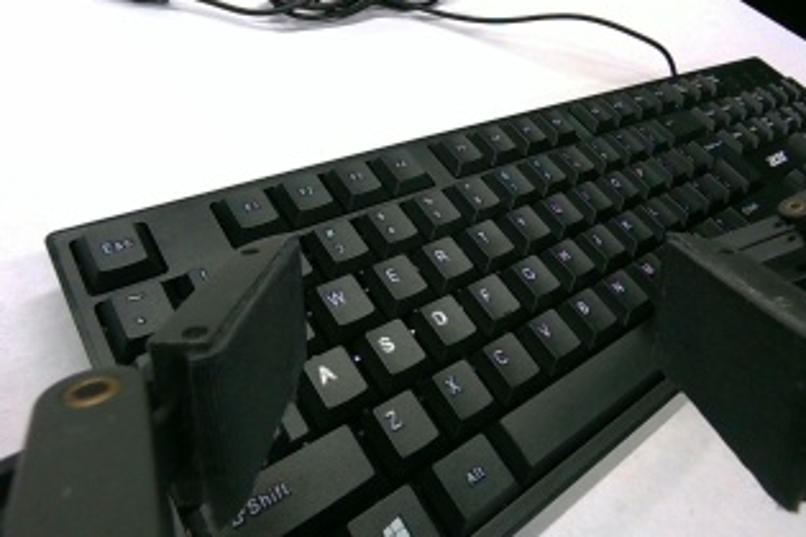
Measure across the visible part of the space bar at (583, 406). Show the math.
True span ≈ 1.6 cm
Endpoints: (565, 379), (598, 427)
Span in pixels = √((598 - 565)² + (427 - 379)²) = 58 px
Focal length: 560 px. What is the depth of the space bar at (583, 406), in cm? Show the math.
Depth = focal length × true span / span in pixels = 560 × 1.6 / 58 = 15.4 cm
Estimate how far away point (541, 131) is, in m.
0.24
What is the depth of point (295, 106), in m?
0.24
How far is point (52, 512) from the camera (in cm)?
4.8
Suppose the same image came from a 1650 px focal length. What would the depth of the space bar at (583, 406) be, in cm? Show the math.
Depth = focal length × true span / span in pixels = 1650 × 1.6 / 58 = 45.5 cm
